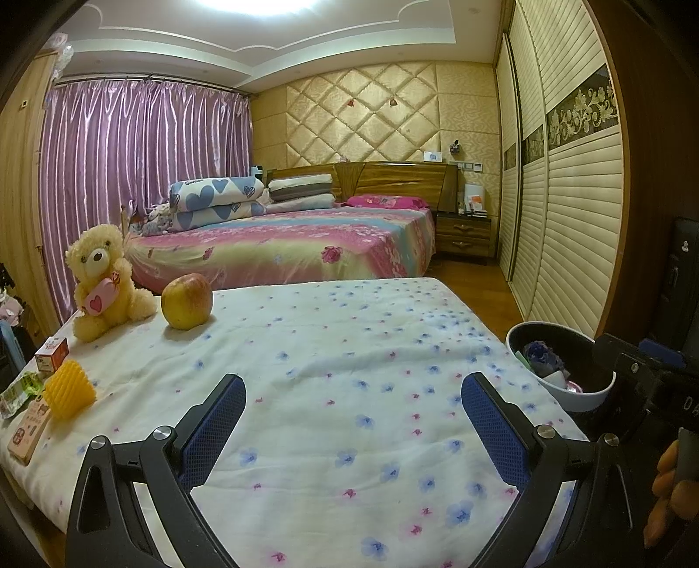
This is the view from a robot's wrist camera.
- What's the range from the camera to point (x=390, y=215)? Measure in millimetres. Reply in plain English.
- Point (x=390, y=215) sits 1637 mm from the camera.
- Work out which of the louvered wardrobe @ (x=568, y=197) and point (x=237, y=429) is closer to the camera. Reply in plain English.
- Of the louvered wardrobe @ (x=568, y=197) and point (x=237, y=429), nearest the camera position is point (x=237, y=429).
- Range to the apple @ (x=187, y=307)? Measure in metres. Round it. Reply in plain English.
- The apple @ (x=187, y=307) sits 0.37 m from the camera.
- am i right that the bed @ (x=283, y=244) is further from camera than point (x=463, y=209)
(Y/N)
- N
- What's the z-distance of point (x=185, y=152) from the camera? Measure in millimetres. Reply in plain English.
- The range from the camera to point (x=185, y=152) is 2078 mm.
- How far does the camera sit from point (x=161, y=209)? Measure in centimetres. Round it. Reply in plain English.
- Relative to the camera, point (x=161, y=209) sits at a depth of 174 cm.
